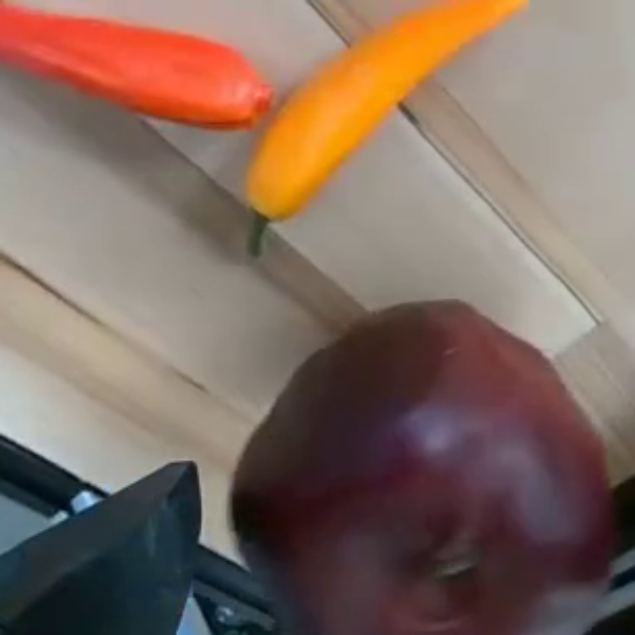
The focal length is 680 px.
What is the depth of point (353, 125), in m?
0.11
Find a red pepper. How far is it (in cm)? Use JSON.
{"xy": [92, 65], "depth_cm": 10.9}
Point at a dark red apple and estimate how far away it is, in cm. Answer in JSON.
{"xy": [422, 457], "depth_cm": 9.6}
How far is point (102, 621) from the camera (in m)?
0.08
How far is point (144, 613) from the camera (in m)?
0.09
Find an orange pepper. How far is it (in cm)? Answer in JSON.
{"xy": [360, 94], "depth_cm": 11.1}
